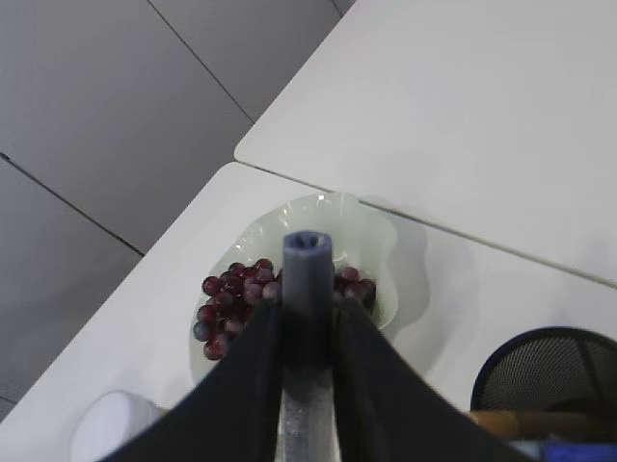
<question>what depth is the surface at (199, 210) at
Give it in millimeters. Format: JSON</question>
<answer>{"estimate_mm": 718}</answer>
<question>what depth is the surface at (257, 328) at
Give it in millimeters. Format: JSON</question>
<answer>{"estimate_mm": 99}</answer>
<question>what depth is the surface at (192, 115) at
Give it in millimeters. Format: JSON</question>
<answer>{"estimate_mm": 1114}</answer>
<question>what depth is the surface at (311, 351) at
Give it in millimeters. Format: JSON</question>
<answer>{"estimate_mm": 113}</answer>
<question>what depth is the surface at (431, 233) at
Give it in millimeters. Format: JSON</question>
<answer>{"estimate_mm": 455}</answer>
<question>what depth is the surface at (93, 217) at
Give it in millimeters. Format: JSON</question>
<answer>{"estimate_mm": 1037}</answer>
